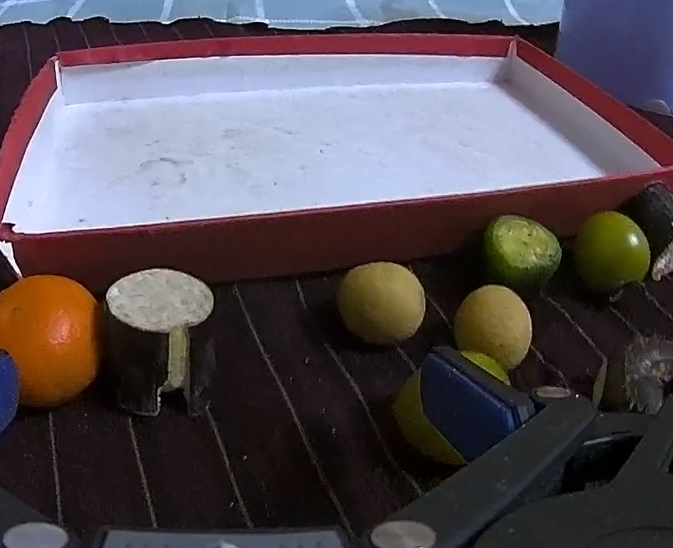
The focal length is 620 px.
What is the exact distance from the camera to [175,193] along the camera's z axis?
280mm

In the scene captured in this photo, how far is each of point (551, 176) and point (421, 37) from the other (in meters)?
0.139

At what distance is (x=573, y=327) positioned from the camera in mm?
235

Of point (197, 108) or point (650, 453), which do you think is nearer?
point (650, 453)

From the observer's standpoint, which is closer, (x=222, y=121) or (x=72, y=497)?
(x=72, y=497)

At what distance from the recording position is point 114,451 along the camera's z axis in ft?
0.560

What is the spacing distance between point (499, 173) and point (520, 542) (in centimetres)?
27.5

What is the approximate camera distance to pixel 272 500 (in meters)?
0.163

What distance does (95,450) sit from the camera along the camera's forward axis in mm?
170

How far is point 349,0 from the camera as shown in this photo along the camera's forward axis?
1.909ft

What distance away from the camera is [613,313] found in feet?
0.797

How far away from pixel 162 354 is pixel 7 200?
0.107 meters

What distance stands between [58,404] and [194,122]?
207 mm

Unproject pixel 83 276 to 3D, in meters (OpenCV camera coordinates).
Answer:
(-0.088, 0.002, 0.208)

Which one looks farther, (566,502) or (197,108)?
(197,108)

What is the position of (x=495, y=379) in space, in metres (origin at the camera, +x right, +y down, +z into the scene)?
(0.032, 0.021, 0.121)

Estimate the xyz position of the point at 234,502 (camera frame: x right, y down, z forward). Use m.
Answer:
(-0.025, 0.062, 0.161)

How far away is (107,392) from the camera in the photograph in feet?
0.615

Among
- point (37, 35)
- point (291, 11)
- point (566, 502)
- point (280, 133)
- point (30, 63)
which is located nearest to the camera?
point (566, 502)

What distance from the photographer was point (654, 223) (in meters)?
0.253

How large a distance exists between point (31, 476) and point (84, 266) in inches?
3.04

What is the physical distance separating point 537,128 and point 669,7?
0.161 m

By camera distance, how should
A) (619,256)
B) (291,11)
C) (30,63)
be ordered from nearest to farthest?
1. (619,256)
2. (30,63)
3. (291,11)
